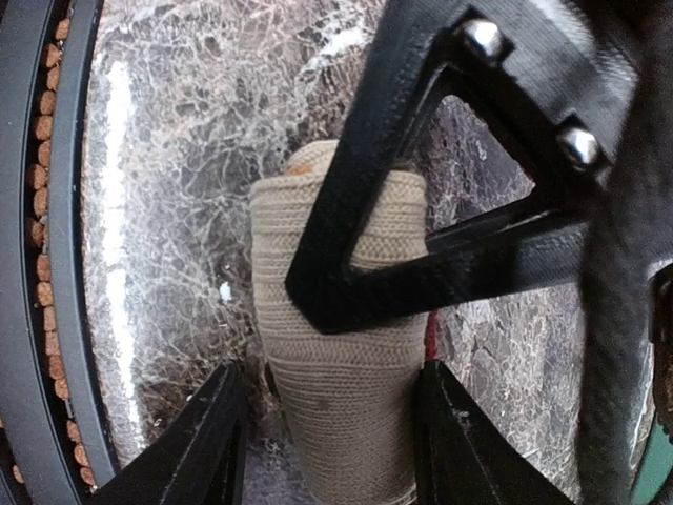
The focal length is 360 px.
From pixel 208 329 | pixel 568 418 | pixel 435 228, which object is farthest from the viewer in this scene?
pixel 568 418

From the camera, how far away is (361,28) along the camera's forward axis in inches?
4.34

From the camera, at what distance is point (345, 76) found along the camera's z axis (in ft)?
0.356

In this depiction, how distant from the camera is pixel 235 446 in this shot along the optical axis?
71 mm

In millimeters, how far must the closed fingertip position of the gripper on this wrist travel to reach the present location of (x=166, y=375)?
49

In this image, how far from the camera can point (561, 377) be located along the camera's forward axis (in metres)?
0.146

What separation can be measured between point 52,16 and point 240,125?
0.268 ft

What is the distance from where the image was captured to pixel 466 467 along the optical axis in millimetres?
48

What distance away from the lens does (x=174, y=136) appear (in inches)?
3.66

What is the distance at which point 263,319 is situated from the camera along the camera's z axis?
0.275 feet

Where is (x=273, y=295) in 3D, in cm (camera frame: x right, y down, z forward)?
(-1.2, 0.9, 8.1)

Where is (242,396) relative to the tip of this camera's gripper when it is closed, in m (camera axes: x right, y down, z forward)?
(-0.021, 0.005, 0.001)

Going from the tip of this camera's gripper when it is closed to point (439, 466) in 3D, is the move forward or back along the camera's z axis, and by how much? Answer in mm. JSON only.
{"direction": "back", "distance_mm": 17}

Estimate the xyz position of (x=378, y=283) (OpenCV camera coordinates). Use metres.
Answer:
(0.010, 0.006, 0.067)

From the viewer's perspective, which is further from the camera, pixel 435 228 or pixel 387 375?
pixel 435 228

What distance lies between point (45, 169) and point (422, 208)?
0.354 ft

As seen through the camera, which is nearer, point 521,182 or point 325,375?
point 325,375

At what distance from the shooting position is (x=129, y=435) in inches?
3.51

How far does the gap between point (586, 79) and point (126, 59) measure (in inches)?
4.49

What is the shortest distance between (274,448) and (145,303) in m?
0.060

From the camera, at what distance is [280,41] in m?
0.102

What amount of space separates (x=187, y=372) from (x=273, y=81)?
0.091m

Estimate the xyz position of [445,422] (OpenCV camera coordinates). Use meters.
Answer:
(0.022, 0.031, 0.059)

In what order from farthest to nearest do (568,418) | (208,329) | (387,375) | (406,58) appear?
(568,418)
(208,329)
(387,375)
(406,58)

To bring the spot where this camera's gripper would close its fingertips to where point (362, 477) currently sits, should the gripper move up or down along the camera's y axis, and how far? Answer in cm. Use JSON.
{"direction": "down", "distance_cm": 2.6}

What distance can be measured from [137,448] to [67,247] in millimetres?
64
